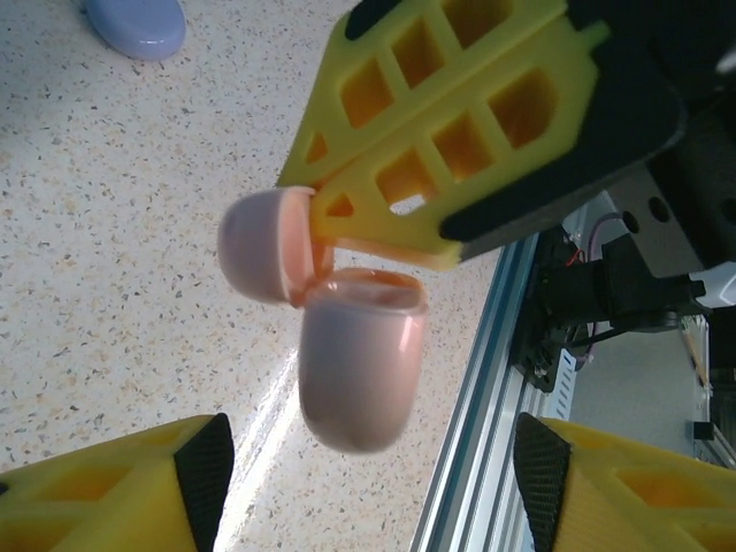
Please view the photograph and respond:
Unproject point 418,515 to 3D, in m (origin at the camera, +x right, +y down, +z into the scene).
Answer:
(0.036, 0.173, 0.321)

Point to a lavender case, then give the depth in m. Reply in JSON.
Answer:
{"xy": [136, 23], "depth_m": 0.235}

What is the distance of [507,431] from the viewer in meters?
0.41

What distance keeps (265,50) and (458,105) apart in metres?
0.28

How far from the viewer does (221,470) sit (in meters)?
0.09

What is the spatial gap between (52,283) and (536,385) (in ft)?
1.33

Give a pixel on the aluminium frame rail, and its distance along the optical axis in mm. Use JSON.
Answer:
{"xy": [482, 391], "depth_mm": 393}

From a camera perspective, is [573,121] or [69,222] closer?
[573,121]

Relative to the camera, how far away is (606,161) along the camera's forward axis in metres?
0.07

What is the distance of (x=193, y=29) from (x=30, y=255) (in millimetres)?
170

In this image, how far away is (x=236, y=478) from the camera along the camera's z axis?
0.803ft

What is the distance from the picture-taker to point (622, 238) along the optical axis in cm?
40.0

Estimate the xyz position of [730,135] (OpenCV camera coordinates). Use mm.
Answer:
(66, -26, 81)

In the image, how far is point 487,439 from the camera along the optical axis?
385 millimetres

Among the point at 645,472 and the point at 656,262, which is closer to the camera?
the point at 645,472

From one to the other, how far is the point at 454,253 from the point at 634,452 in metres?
0.04

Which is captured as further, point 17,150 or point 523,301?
point 523,301

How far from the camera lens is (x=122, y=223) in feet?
0.76

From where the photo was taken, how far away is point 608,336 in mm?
413
